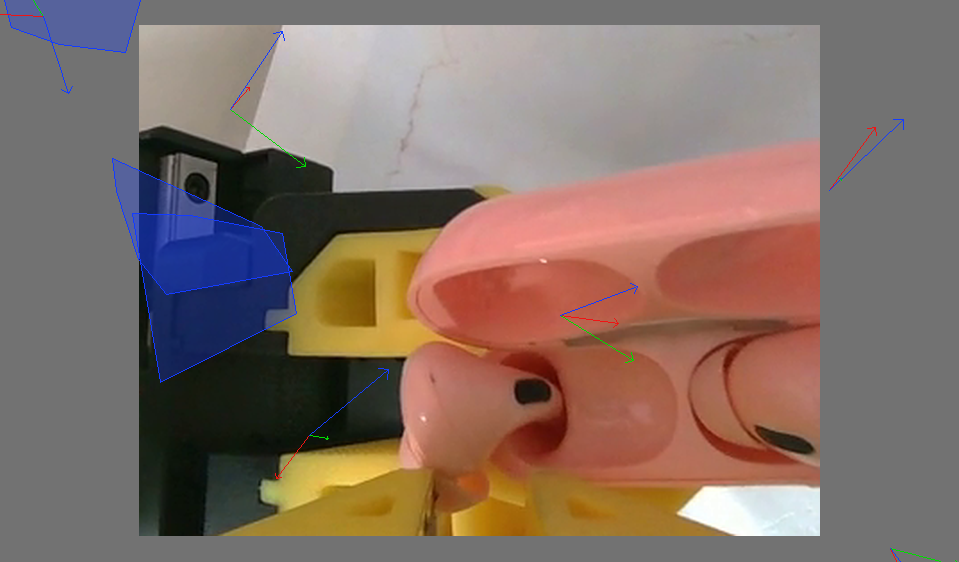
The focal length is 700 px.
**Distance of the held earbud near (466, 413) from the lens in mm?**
92 mm

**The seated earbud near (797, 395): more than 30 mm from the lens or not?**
yes

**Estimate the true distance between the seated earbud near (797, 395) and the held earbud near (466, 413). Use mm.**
40 mm

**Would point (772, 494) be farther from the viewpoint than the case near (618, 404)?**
yes

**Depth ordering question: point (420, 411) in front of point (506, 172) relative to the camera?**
yes

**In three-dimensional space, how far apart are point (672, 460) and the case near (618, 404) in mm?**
10 mm

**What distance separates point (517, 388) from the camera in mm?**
95 mm

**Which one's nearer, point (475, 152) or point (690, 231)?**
point (690, 231)

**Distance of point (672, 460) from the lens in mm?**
97 mm

